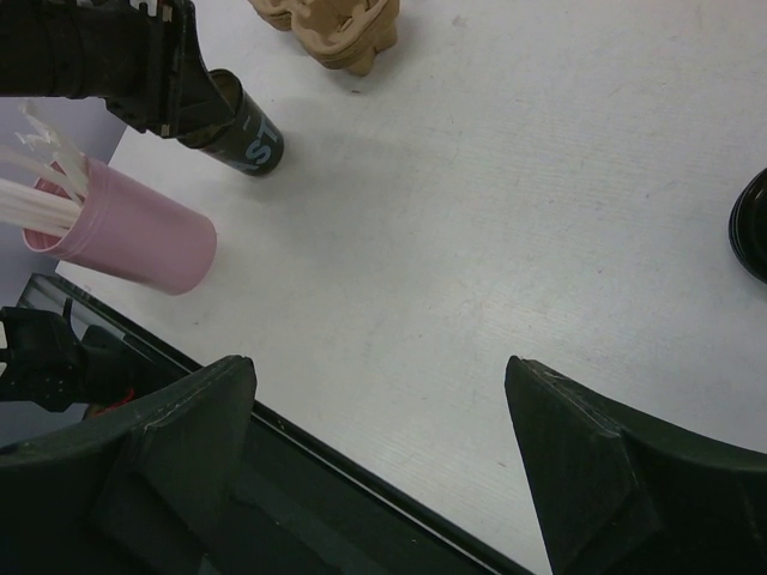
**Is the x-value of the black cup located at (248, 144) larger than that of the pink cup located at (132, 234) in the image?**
Yes.

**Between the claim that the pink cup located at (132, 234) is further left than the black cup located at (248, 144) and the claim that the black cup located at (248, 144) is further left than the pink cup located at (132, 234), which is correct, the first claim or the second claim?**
The first claim.

